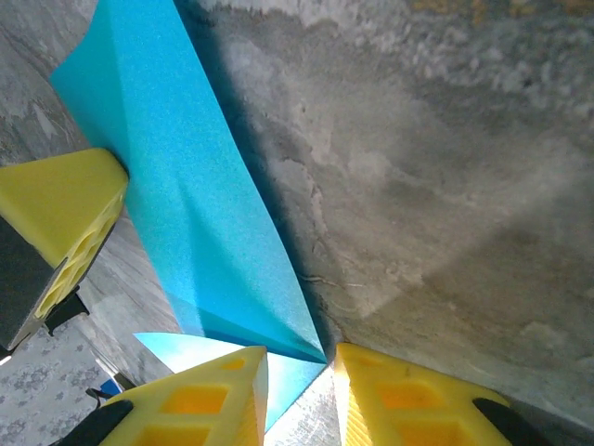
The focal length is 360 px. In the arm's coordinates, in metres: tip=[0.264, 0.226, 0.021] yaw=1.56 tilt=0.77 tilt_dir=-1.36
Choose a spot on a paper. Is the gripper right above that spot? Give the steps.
Paper: at (186, 186)
Going straight down, the gripper lands at: (316, 347)
Gap right in the picture ≈ -0.048 m
Gap up in the picture ≈ 0.032 m
Picture right, in the arm's axes = (cos(yaw), sin(yaw)) = (cos(1.56), sin(1.56)) = (0.011, 1.000)
Picture up, in the arm's axes = (-sin(yaw), cos(yaw)) = (-1.000, 0.011)
Move = gap right · picture right + gap up · picture up = -0.048 · (0.011, 1.000) + 0.032 · (-1.000, 0.011) = (-0.033, -0.048) m
New position = tip + move = (0.264, 0.226) + (-0.033, -0.048) = (0.231, 0.178) m
Length of the move = √((-0.033)² + (-0.048)²) = 0.058 m
Lined up (within 0.02 m)? 0.058 ≥ 0.02, so no
